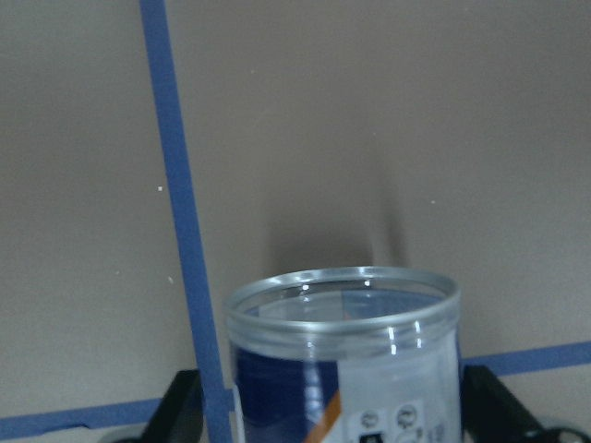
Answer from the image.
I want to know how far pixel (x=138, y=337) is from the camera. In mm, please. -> Depth: 184 millimetres.
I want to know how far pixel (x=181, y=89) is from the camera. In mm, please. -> That's 179 millimetres.
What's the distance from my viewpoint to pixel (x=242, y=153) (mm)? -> 180 millimetres or so.
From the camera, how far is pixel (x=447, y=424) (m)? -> Its depth is about 0.120 metres.
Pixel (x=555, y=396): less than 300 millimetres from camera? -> yep
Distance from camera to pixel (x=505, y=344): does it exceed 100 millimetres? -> yep
